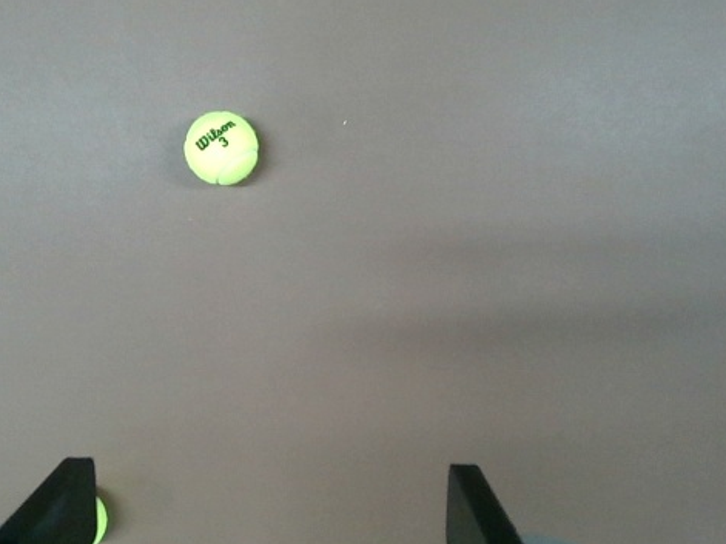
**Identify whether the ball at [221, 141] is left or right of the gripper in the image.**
Left

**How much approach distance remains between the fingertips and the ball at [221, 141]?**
0.388m

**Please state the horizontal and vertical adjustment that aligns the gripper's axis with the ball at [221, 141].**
0.070m left, 0.146m up

